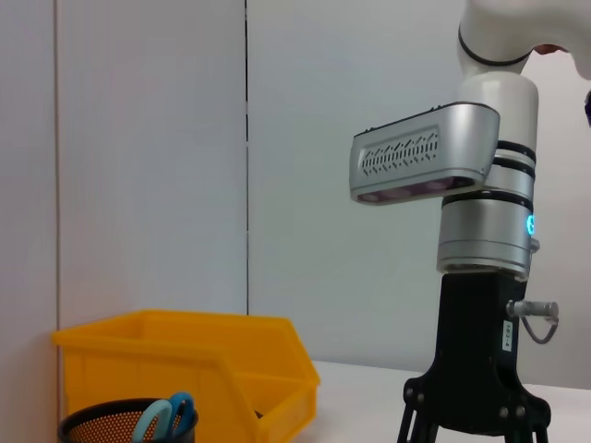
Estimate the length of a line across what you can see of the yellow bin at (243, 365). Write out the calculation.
Physical size ≈ 24.1 cm
Edges: (63, 369), (319, 384)
Apparent size = √((319 - 63)² + (384 - 369)²) = 256 px
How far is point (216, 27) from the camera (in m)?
0.81
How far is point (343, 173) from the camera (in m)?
0.86
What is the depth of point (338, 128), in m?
0.86
